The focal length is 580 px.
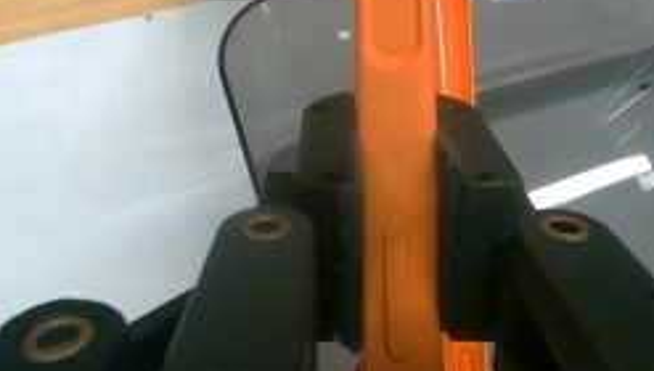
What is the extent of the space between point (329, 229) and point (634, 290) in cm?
4.1

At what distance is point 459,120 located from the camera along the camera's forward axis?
103mm

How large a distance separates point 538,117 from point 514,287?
197 mm

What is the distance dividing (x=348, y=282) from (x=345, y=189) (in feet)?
0.046

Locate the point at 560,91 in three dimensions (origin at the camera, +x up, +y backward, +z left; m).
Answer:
(0.043, -0.263, -0.108)

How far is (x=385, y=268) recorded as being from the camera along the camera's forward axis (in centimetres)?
8.9

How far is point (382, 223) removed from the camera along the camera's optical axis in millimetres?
92

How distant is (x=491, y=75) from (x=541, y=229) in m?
0.200

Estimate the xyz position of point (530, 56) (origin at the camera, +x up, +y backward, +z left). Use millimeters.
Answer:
(61, -269, -96)

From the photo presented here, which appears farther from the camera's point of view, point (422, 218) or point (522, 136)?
point (522, 136)

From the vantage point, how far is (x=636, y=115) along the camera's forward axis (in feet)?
0.855

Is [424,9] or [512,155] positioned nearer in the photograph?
[424,9]

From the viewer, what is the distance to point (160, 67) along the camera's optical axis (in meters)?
0.262

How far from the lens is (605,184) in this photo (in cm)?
24.8

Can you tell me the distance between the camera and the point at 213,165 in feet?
0.809

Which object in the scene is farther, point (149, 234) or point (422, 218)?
point (149, 234)

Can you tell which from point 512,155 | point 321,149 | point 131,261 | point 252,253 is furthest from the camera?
point 512,155

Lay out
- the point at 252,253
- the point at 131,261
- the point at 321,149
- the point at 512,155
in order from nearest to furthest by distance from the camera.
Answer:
the point at 252,253 < the point at 321,149 < the point at 131,261 < the point at 512,155

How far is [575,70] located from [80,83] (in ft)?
0.743

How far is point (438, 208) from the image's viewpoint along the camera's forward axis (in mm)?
92

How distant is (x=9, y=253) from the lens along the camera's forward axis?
0.230 meters

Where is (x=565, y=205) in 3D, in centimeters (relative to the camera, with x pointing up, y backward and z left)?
(-0.9, -24.4, -10.3)

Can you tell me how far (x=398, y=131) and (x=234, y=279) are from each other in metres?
0.041
